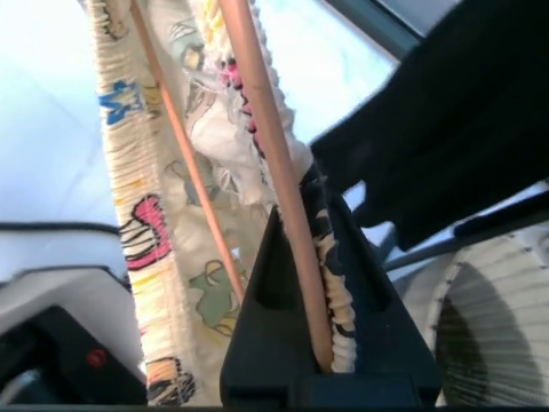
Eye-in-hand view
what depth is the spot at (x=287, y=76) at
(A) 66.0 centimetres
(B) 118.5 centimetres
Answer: B
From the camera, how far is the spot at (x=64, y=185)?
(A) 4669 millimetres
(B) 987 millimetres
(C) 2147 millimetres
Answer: B
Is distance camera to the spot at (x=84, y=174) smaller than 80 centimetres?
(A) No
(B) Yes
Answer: A
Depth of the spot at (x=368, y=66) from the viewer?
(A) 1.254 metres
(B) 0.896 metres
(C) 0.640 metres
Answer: A
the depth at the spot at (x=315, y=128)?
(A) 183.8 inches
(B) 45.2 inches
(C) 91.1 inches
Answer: B
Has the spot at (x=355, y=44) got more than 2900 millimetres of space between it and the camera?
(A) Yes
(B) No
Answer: B
